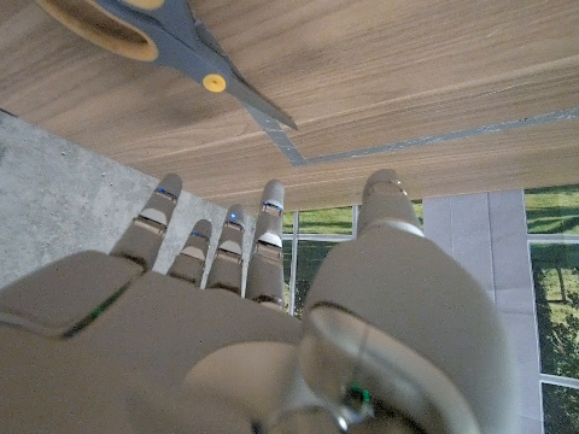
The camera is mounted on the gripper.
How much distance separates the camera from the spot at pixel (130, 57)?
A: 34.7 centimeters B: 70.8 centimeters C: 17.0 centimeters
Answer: C: 17.0 centimeters
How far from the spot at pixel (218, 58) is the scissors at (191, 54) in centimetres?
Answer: 2.0 centimeters.
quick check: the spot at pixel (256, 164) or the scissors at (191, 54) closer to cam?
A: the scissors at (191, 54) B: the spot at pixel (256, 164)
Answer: A: the scissors at (191, 54)
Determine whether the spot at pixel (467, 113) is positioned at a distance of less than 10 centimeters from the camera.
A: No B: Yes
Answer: A: No
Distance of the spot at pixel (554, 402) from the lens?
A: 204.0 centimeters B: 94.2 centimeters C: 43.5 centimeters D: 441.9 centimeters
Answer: C: 43.5 centimeters
